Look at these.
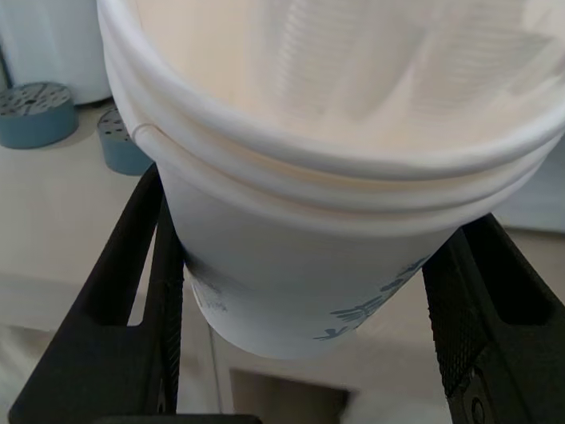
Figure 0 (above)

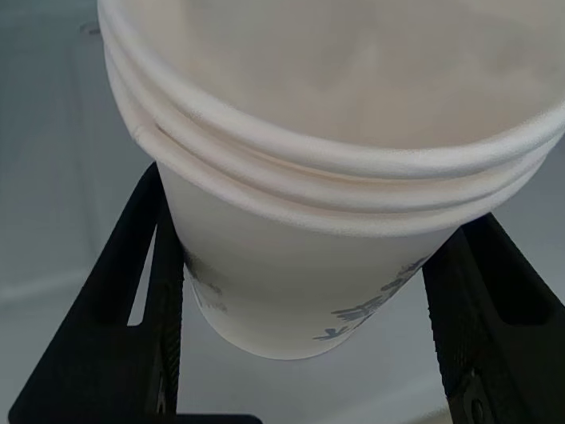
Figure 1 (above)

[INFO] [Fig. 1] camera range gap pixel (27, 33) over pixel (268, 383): 8.2 centimetres
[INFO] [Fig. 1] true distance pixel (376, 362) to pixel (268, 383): 3.3 centimetres
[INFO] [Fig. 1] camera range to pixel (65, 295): 16.0 centimetres
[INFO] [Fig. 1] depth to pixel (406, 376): 16.1 centimetres
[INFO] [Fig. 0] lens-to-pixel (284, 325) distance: 12.6 centimetres
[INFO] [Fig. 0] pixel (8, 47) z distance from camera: 76.0 centimetres
